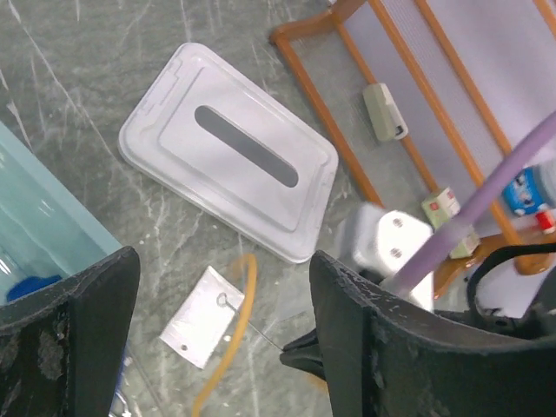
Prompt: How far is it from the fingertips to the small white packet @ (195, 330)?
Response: 285 mm

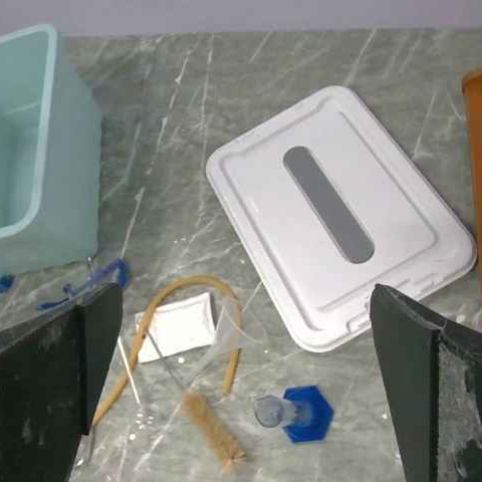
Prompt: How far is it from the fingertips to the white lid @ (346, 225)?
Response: 352 mm

